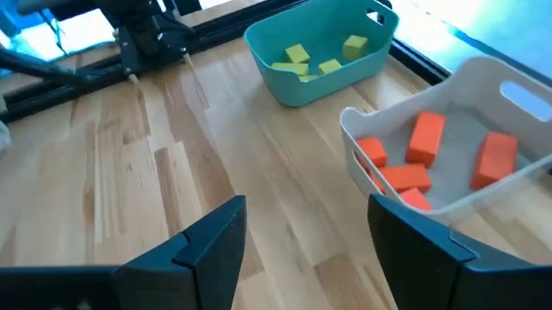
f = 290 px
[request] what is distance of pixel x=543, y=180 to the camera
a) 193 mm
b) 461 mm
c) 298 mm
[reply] c
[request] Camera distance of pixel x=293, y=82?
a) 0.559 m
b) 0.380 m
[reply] b
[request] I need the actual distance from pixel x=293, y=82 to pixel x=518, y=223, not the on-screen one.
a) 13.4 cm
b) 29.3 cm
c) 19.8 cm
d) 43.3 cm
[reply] b
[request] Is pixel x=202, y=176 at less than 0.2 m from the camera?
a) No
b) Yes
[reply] a
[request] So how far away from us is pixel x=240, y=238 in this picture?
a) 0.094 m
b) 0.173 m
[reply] a
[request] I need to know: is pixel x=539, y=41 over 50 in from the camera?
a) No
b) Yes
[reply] b
